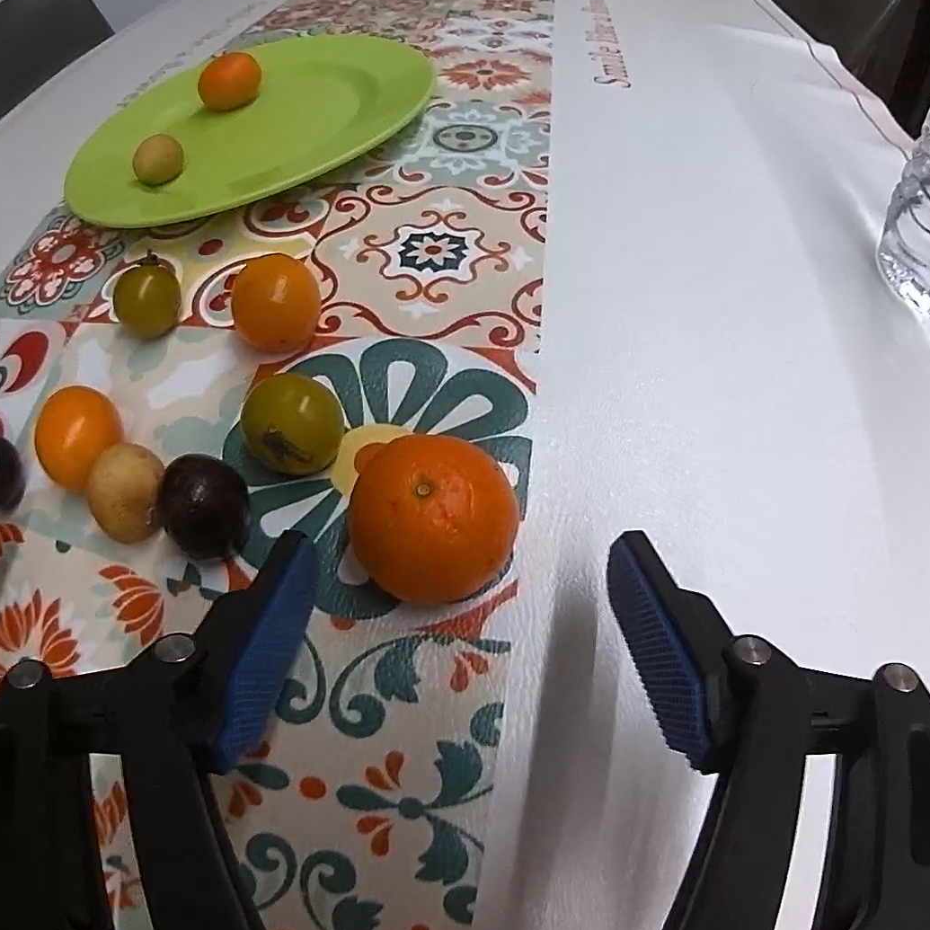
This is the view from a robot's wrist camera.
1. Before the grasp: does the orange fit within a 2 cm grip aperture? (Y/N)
N
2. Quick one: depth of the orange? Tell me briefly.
Close to 11.4 cm.
